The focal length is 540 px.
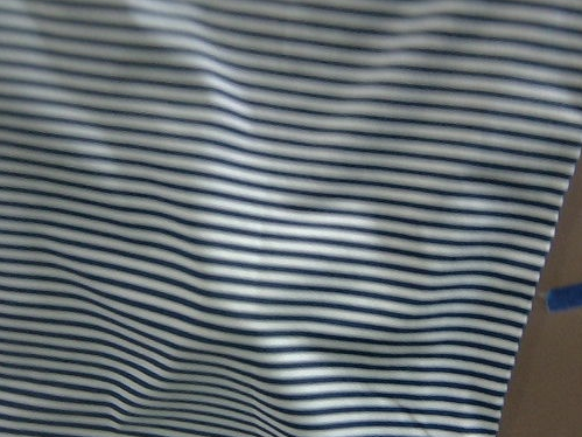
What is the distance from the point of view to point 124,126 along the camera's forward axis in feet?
0.79

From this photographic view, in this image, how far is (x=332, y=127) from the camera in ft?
0.76

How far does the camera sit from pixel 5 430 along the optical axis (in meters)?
0.28

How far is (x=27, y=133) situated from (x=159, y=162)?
0.199 ft

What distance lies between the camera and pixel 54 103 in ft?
0.79

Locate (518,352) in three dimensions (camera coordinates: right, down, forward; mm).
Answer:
(104, 61, 239)

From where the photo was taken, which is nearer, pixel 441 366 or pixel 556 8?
pixel 556 8

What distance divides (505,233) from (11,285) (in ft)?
0.76

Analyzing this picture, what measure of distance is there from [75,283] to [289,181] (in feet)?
0.37

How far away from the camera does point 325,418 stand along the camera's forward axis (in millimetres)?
241

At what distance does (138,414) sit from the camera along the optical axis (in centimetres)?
26.8

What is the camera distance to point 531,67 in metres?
0.22

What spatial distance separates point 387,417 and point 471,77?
0.507 feet

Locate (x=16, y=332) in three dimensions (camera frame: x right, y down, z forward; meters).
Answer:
(-0.135, 0.056, 0.270)

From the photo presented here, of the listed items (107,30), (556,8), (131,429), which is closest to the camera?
(556,8)

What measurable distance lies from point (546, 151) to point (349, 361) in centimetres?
12.4

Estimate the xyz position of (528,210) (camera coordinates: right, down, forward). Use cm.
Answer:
(10.3, -0.3, 22.9)

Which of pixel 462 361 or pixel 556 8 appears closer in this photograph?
pixel 556 8

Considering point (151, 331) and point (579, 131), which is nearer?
point (579, 131)

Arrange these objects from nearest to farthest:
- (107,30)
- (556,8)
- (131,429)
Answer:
(556,8)
(107,30)
(131,429)

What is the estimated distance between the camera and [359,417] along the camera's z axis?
24.3 cm

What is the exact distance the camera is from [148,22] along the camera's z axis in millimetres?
228

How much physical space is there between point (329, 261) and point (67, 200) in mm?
123
